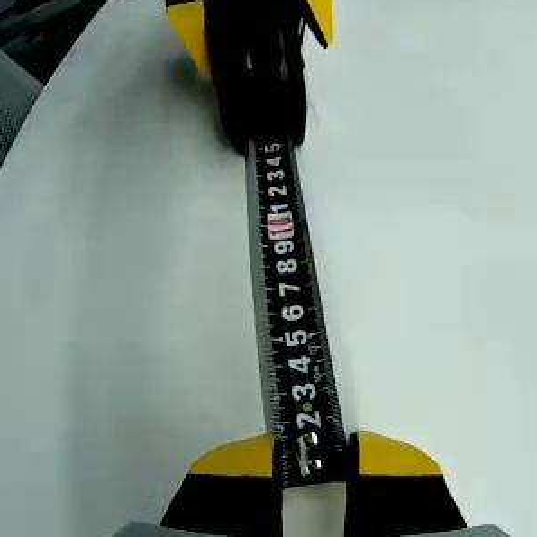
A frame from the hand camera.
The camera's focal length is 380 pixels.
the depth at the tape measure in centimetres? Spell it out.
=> eleven centimetres
